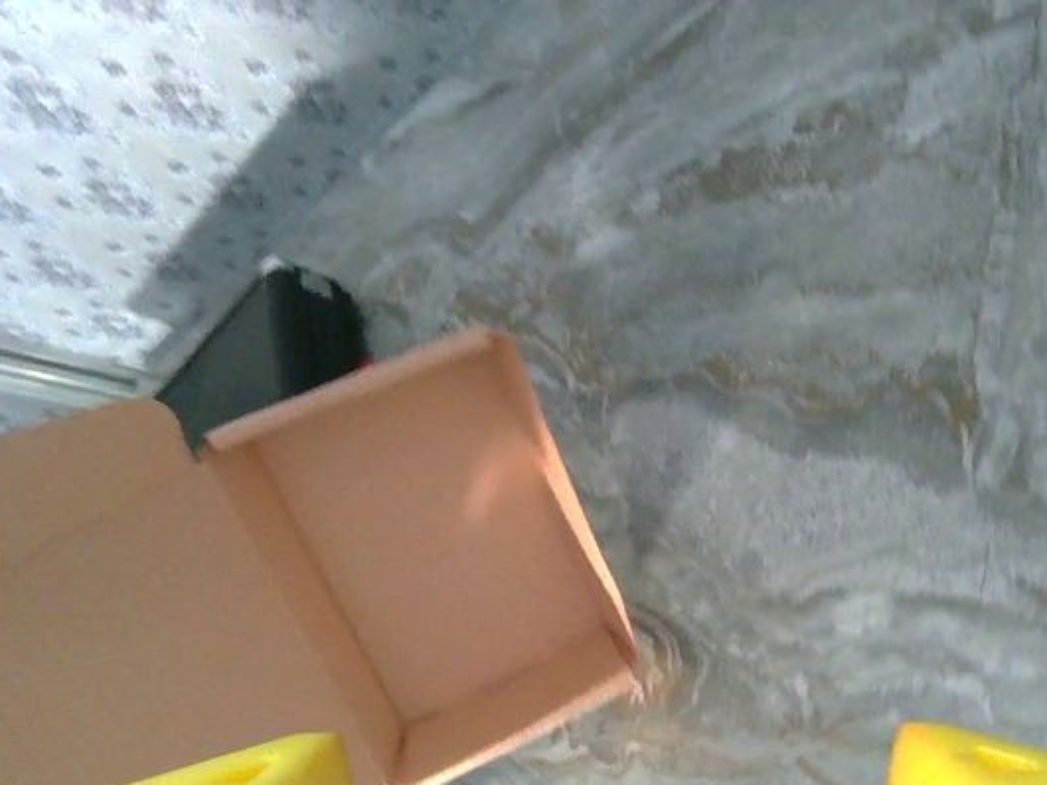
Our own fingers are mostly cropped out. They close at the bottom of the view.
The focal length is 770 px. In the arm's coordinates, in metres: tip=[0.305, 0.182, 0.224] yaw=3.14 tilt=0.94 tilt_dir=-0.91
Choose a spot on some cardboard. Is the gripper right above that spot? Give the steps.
Cardboard: pixel (370, 568)
Spot straight below the gripper: (1033, 698)
Gap right in the image ≈ -0.213 m
Gap up in the image ≈ 0.054 m
Image right, in the arm's axes = (cos(yaw), sin(yaw)) = (cos(3.14), sin(3.14)) = (-1.000, 0.002)
Image up, in the arm's axes = (-sin(yaw), cos(yaw)) = (-0.002, -1.000)
Move = gap right × image right + gap up × image up = -0.213 × (-1.000, 0.002) + 0.054 × (-0.002, -1.000) = (0.213, -0.054) m
New position = tip + move = (0.305, 0.182) + (0.213, -0.054) = (0.518, 0.128) m
Distance to move = √(0.213² + (-0.054)²) = 0.220 m
Lined up (within 0.02 m)? 0.220 ≥ 0.02, so no
